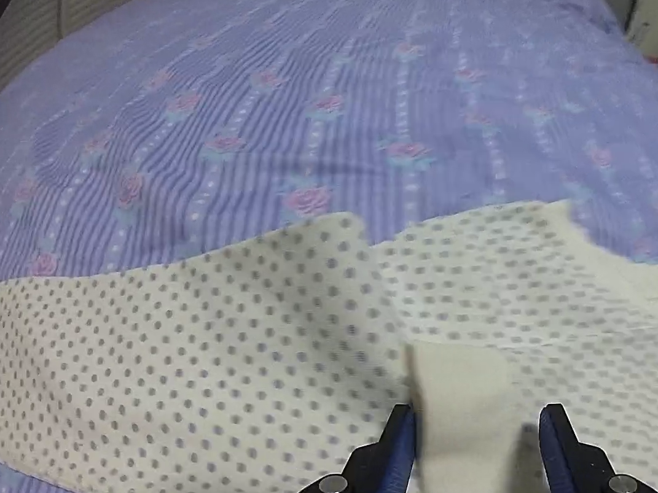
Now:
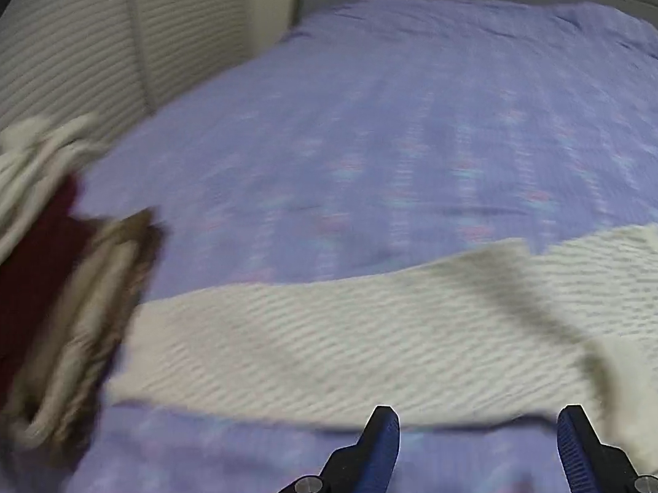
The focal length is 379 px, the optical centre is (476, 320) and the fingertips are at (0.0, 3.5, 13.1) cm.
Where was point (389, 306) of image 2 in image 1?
[172, 315]
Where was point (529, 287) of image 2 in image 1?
[355, 293]
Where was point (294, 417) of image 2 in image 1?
[69, 477]
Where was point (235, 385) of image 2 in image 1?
[18, 424]
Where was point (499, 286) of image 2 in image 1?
[312, 289]
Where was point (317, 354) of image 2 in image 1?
[91, 386]
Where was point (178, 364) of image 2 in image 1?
out of view
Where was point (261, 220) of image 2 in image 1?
[69, 182]
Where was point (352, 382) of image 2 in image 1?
[127, 430]
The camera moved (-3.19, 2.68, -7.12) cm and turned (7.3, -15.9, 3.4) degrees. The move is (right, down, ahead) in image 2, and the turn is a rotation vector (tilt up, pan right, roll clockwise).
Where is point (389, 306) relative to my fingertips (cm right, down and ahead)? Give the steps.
Same point in image 1: (172, 315)
Lens distortion: too large to triangulate
Estimated depth ≈ 20.4 cm
Right of the camera = (x - centre x) · depth / focal length = (389 - 476) · 20.4 / 379 = -4.7 cm
Down from the camera = (y - centre y) · depth / focal length = (306 - 320) · 20.4 / 379 = -0.8 cm
From the fingertips = (right, down, depth) - fingertips = (-4.7, -0.8, 20.4) - (0.0, 3.5, 13.1) = (-4.7, -4.3, 7.3) cm
Between the fingers? no
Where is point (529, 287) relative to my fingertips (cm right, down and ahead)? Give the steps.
Same point in image 1: (355, 293)
Lens distortion: small
With the camera's turn undone = (355, 293) rotated by (-7.3, 15.9, -3.4) degrees = (464, 346)
Parallax in x = 464 - 529 = -65 px
Pixels from centre = 464 - 476 = -12 px
Depth = (focal length · move right - pixels from centre · move ahead) / parallax = (379 · (-3.19) - (-12) · (-7.12)) / (-65) = (-1209.01 - 85.44) / (-65) = -1294.45 / (-65) = 19.9 cm
Right of the camera = (x - centre x) · depth / focal length = (529 - 476) · 19.9 / 379 = 2.8 cm
Down from the camera = (y - centre y) · depth / focal length = (287 - 320) · 19.9 / 379 = -1.7 cm
From the fingertips = (right, down, depth) - fingertips = (2.8, -1.7, 19.9) - (0.0, 3.5, 13.1) = (2.8, -5.2, 6.8) cm
Between the fingers? no
